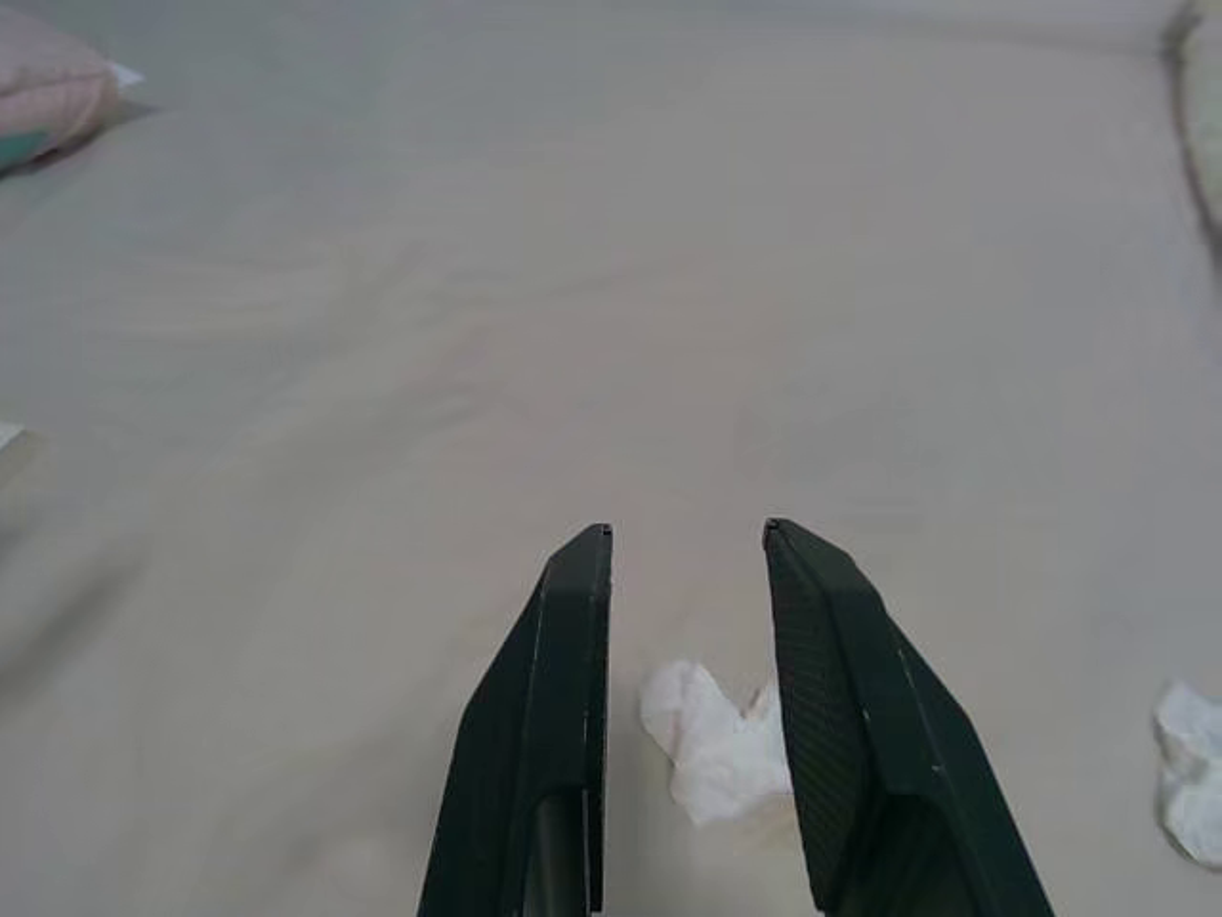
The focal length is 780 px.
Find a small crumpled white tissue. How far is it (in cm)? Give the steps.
Location: (716, 742)
Endpoints: (699, 663), (735, 818)
Span in the image = √((735 - 699)² + (818 - 663)²) = 159 px
Actual span ≈ 5.4 cm
Distance = focal length · actual span / span in the image = 780 · 5.4 / 159 = 26.5 cm
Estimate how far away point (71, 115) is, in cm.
57.7
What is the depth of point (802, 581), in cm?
9.0
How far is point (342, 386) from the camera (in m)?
0.42
